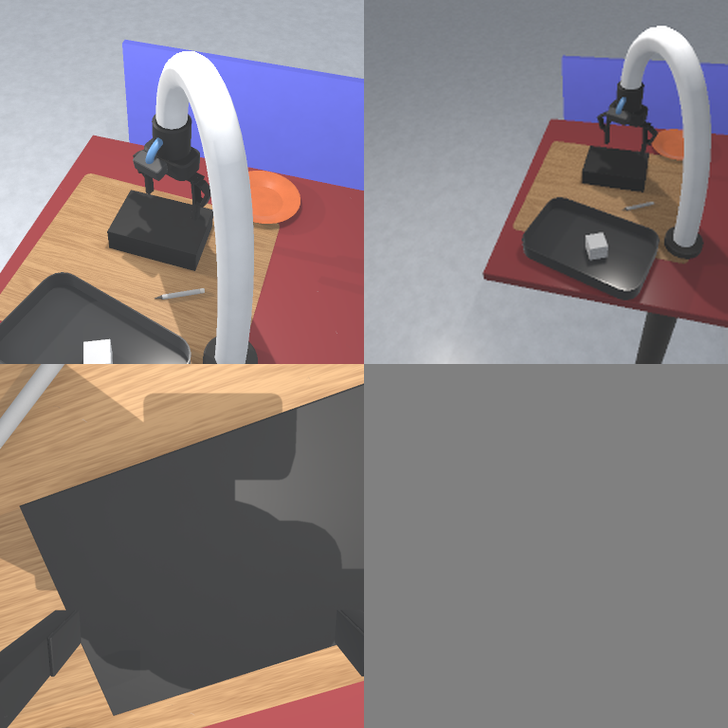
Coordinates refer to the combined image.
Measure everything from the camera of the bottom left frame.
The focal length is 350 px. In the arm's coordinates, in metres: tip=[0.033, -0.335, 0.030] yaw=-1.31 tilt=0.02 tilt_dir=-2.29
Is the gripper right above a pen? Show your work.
Pen: at (19, 409)
Where the gripper would land: (207, 593)
Offset right in the image ≈ -0.107 m
Offset up in the image ≈ 0.096 m
Image right, in the arm's axes = (cos(yaw), sin(yaw)) = (cos(-1.31), sin(-1.31)) = (0.258, -0.966)
Image up, in the arm's axes = (-sin(yaw), cos(yaw)) = (0.966, 0.258)
Move = offset right × image right + offset up × image up = -0.107 × (0.258, -0.966) + 0.096 × (0.966, 0.258) = (0.065, 0.128) m
Target = tip + move = (0.033, -0.335) + (0.065, 0.128) = (0.098, -0.207) m
Distance to move = √(0.065² + 0.128²) = 0.144 m
Lined up (within 0.02 m)? 0.144 ≥ 0.02, so no
